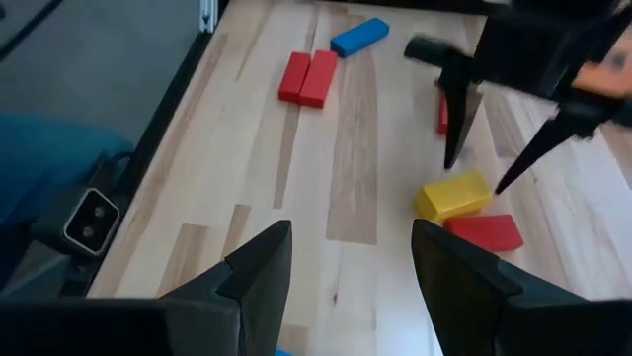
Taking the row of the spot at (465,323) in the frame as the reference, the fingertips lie above it.
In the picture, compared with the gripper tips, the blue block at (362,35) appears higher.
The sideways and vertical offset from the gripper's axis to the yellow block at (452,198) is 10.5 centimetres to the right and 5.9 centimetres down.
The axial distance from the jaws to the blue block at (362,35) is 38.1 centimetres.
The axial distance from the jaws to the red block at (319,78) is 30.5 centimetres.
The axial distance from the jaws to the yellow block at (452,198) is 16.1 centimetres.
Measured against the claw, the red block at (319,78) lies left.
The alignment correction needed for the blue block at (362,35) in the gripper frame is 4.6 centimetres to the right and 8.6 centimetres up.
